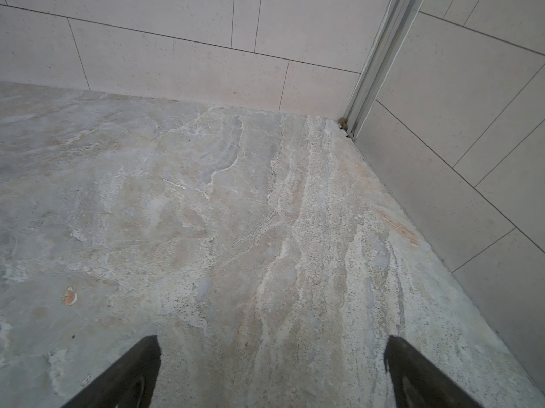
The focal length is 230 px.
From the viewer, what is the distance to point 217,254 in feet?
0.652

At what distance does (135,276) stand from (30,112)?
27.7 cm

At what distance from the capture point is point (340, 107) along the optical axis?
0.462m

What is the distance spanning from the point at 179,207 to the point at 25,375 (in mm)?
143

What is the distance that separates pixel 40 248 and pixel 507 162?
44.0cm

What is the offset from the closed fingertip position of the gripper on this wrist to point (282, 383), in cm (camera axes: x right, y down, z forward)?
(0.8, 5.4, 5.2)

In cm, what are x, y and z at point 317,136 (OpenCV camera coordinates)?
(7.6, -10.5, 39.4)

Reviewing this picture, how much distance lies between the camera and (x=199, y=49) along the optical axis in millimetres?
359

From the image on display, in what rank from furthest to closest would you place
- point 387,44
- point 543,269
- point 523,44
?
point 387,44 → point 523,44 → point 543,269

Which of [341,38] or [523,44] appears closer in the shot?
[523,44]

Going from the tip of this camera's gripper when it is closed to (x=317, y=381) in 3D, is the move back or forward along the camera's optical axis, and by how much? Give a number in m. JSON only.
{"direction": "forward", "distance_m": 0.056}

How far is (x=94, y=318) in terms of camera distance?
14.9cm

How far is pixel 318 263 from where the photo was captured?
0.700 feet

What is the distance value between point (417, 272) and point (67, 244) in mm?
315

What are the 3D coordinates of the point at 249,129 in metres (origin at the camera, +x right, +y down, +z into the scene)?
(-0.036, -0.107, 0.364)

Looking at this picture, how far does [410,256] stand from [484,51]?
23.5 centimetres

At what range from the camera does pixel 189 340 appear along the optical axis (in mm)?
151

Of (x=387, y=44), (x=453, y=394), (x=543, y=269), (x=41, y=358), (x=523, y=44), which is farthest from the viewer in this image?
(x=387, y=44)

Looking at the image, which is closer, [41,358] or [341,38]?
[41,358]

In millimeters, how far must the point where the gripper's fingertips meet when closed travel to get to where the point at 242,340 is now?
76

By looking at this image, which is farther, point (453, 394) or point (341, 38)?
point (341, 38)

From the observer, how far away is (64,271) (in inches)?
6.54

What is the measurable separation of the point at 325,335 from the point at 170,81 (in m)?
0.398

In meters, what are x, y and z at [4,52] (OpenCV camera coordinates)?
(-0.354, -0.188, 0.315)

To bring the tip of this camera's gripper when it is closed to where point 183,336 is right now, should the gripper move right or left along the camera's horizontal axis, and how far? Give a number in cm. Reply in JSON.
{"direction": "left", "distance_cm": 5.9}

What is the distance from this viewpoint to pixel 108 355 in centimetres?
13.7

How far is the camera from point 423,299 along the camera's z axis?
0.684ft
